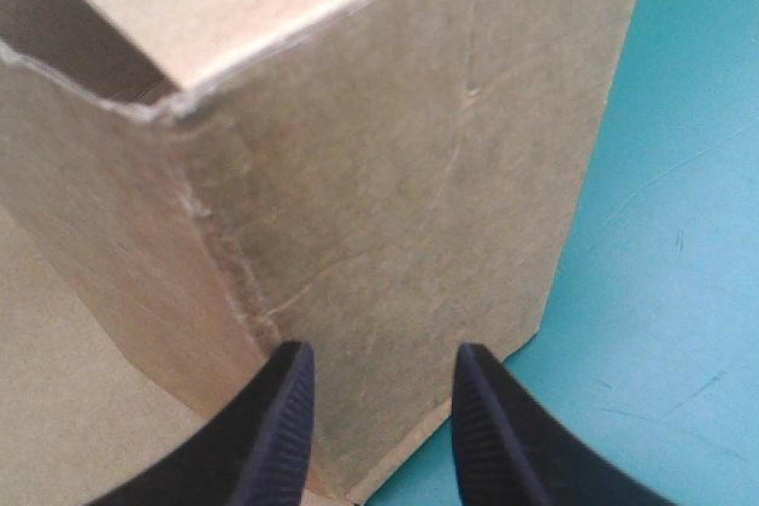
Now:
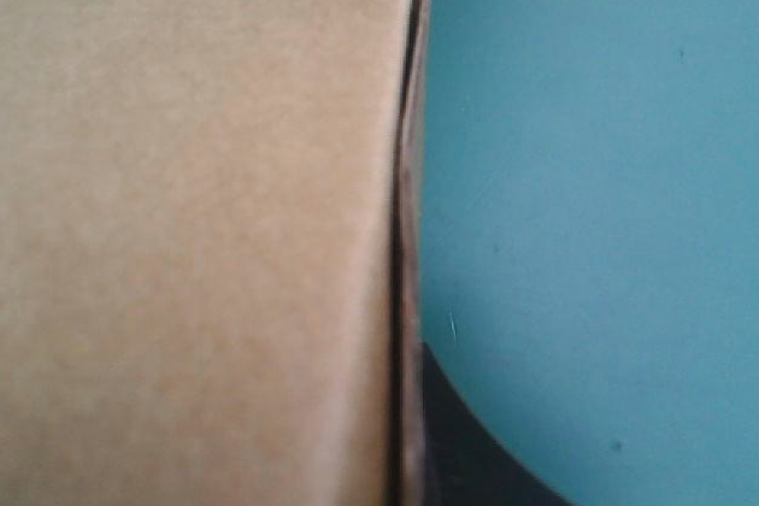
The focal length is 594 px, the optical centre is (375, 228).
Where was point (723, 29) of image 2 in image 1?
out of view
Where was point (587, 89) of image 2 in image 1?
out of view
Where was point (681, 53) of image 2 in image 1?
out of view
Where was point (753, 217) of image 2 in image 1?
out of view
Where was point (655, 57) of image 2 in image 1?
out of view
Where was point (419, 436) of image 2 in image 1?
on the gripper
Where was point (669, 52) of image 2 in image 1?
out of view
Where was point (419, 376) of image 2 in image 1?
on the gripper
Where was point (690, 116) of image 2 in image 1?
out of view
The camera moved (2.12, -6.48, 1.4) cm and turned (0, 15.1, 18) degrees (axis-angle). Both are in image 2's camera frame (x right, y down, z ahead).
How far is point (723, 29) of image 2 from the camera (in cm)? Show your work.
Match in image 1: out of view, so can't triangulate
Estimated depth: about 26.3 cm
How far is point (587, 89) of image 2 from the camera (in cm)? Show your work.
Match in image 1: out of view, so can't triangulate
Estimated depth: about 26.8 cm
